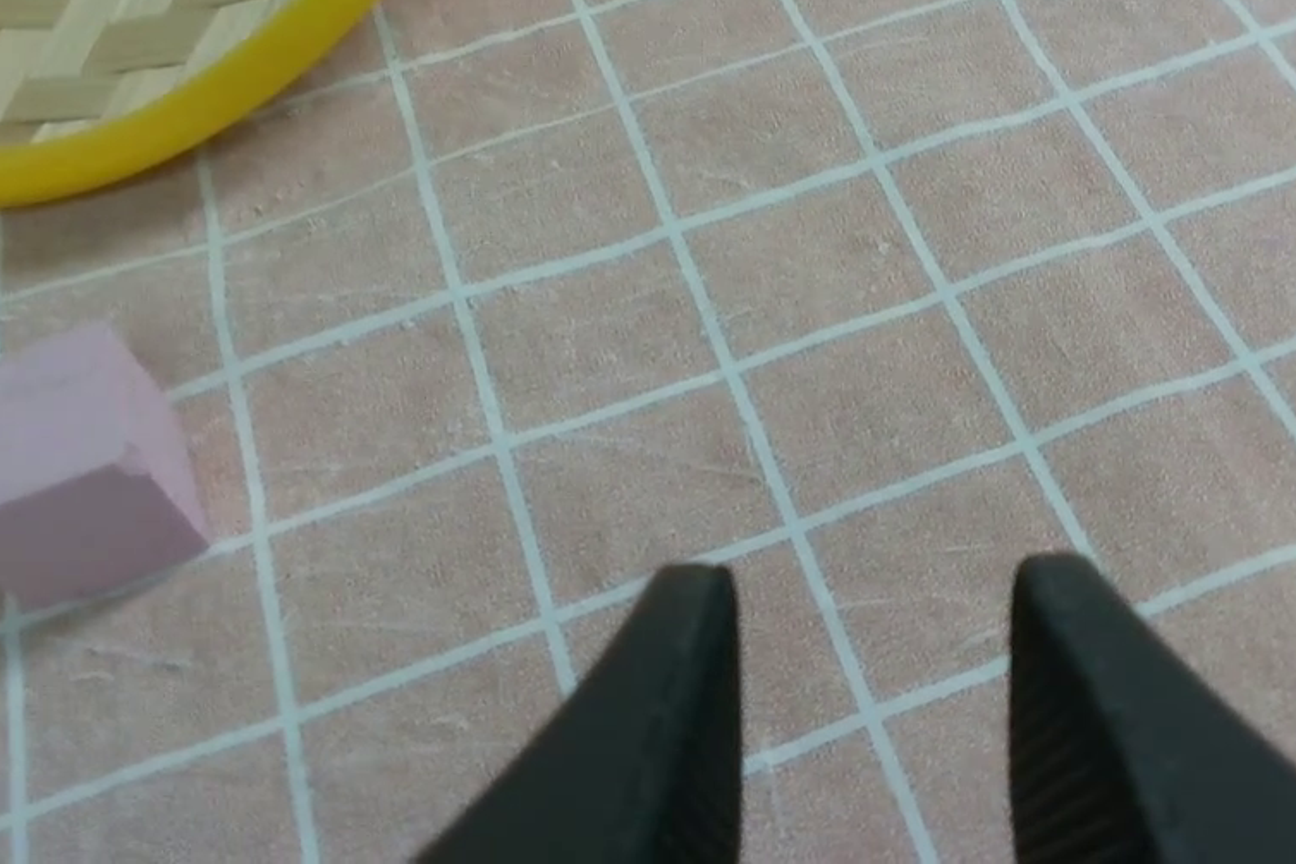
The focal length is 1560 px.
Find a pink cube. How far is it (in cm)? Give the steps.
Location: (54, 428)
Endpoints: (15, 355), (106, 589)
Size in pixels = √((106 - 15)² + (589 - 355)²) = 251 px
Actual size ≈ 4.7 cm
Distance = focal length · actual size / size in pixels = 1560 · 4.7 / 251 = 29.2 cm
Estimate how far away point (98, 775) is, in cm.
27.5
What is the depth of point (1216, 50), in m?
0.357
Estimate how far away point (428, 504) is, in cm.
30.2
